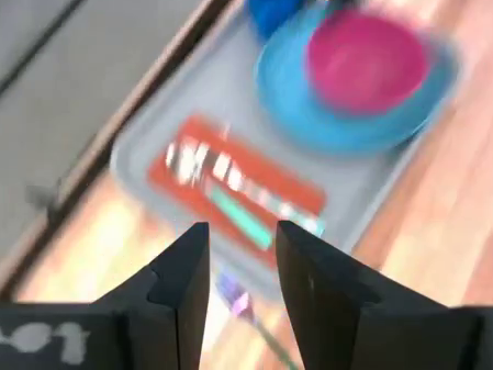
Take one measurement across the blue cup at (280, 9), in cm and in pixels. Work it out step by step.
True size ≈ 7.9 cm
Edges: (248, 9), (299, 9)
Apparent size = 299 - 248 = 51 px
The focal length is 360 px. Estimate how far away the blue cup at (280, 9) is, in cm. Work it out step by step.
Depth = focal length * true size / apparent size = 360 * 7.9 / 51 = 55.8 cm
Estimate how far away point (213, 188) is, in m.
0.503
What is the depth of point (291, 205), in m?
0.473
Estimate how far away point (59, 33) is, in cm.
199.3
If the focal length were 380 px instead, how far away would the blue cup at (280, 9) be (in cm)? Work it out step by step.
Depth = focal length * true size / apparent size = 380 * 7.9 / 51 = 58.9 cm
